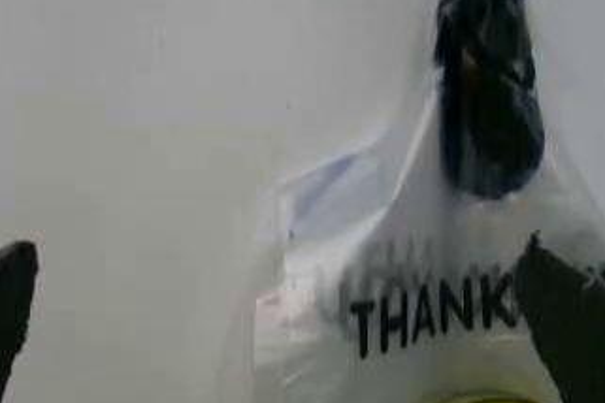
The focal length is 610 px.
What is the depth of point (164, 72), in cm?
39.5
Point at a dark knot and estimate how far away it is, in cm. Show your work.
Location: (485, 72)
Endpoints: (440, 69), (534, 69)
Size in pixels = 534 − 440 = 94 px
Physical size ≈ 6.0 cm
Depth = focal length × physical size / size in pixels = 610 × 6.0 / 94 = 38.9 cm
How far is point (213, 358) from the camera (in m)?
0.427
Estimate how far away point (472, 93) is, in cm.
40.0
